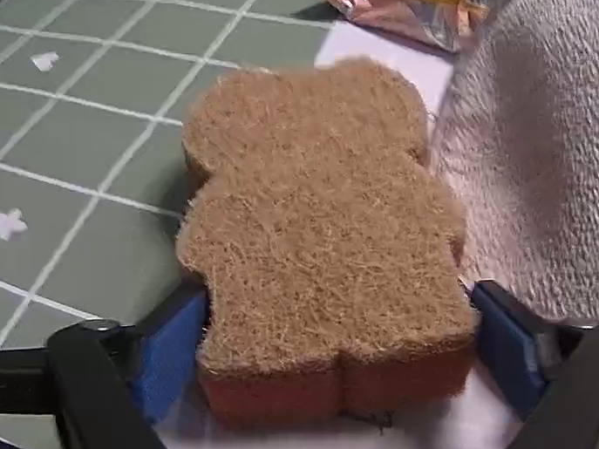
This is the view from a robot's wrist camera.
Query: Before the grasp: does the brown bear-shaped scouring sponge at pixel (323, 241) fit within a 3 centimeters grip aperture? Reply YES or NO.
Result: NO.
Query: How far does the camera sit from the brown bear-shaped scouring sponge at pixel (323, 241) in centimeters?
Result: 16.2 centimeters.
